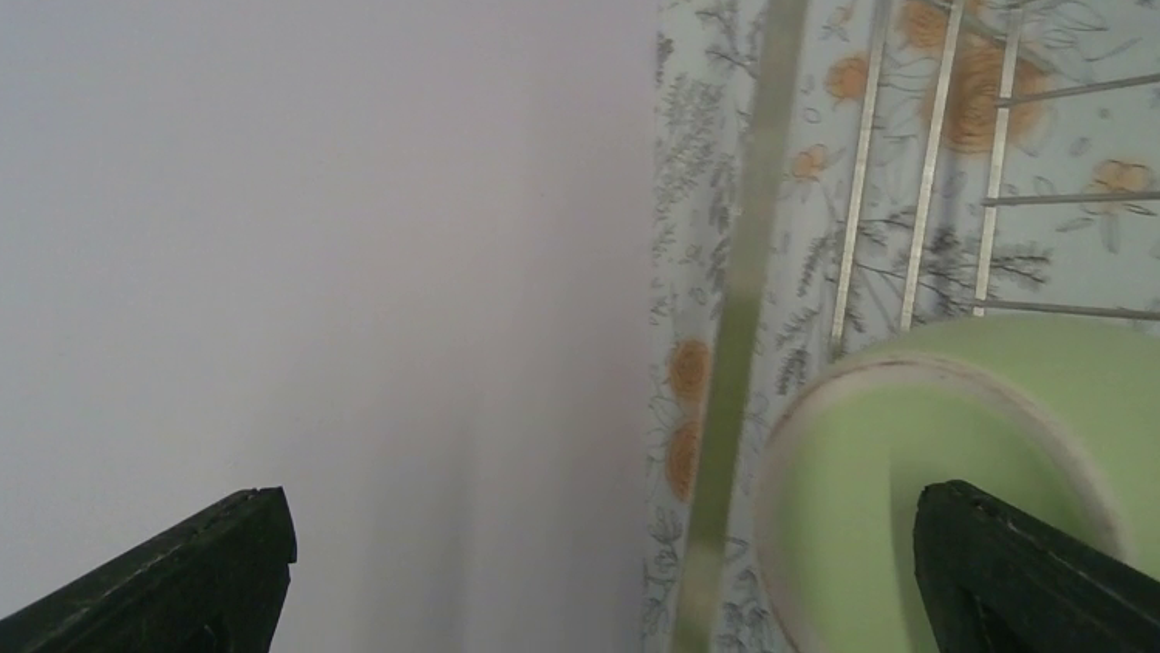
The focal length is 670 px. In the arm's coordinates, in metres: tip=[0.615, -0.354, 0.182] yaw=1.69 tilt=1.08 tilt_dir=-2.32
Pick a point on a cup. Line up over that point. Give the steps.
Cup: pixel (996, 452)
Where the gripper would land: (764, 516)
Gap right in the image ≈ 0.040 m
Gap up in the image ≈ 0.008 m
Image right, in the arm's axes = (cos(yaw), sin(yaw)) = (cos(1.69), sin(1.69)) = (-0.119, 0.993)
Image up, in the arm's axes = (-sin(yaw), cos(yaw)) = (-0.993, -0.119)
Move = gap right · image right + gap up · image up = 0.040 · (-0.119, 0.993) + 0.008 · (-0.993, -0.119) = (-0.013, 0.039) m
New position = tip + move = (0.615, -0.354) + (-0.013, 0.039) = (0.602, -0.315) m
Length of the move = √((-0.013)² + 0.039²) = 0.041 m
Lined up before the move (within 0.02 m)? 0.041 ≥ 0.02, so no
